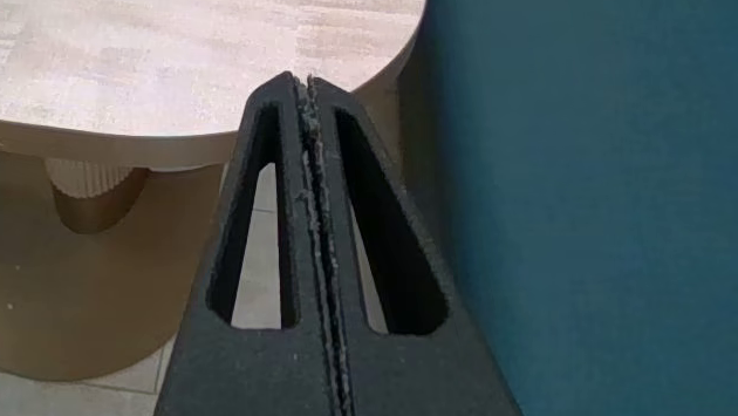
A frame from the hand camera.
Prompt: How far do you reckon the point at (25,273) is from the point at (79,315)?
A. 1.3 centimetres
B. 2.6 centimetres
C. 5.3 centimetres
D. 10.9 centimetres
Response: D

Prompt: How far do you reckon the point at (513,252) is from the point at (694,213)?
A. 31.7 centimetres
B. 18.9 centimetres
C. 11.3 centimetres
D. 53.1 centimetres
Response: B

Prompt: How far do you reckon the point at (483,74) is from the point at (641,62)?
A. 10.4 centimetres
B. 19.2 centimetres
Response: B

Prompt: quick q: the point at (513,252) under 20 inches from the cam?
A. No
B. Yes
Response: A

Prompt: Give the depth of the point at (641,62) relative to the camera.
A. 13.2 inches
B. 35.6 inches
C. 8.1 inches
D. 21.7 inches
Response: B

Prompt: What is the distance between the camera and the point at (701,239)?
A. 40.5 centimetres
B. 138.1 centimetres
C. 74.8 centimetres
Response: C

